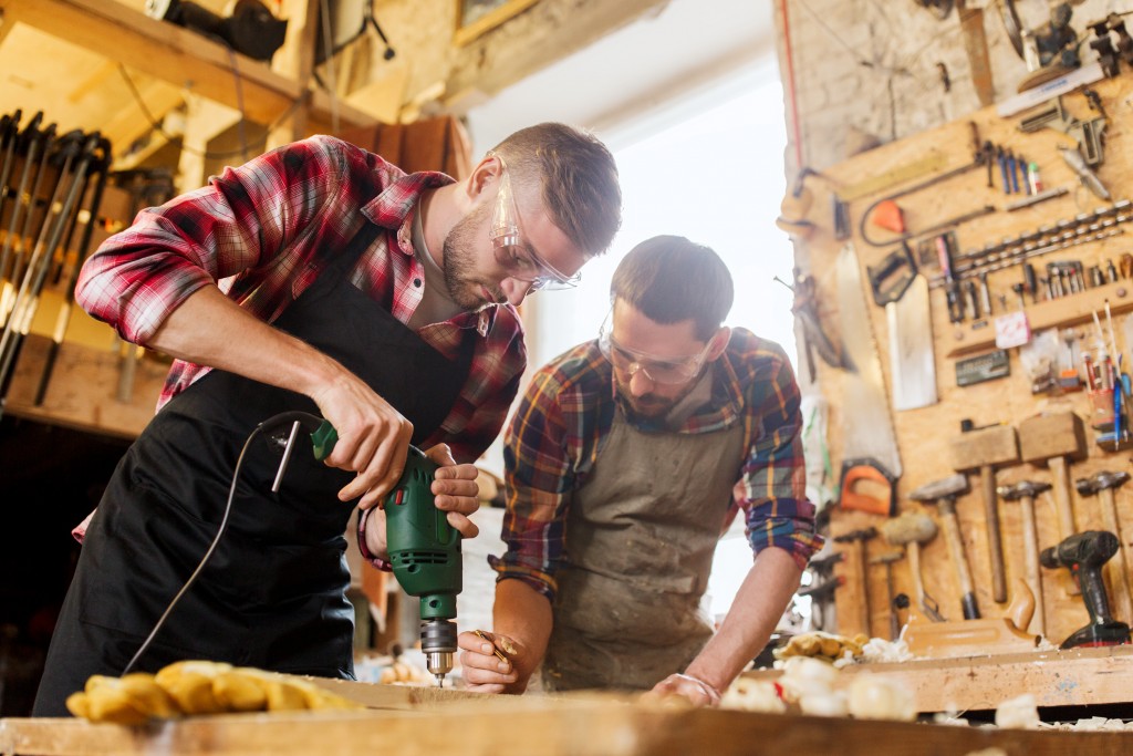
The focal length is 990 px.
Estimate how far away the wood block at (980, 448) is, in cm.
315.8
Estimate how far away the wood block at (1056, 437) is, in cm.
300.4
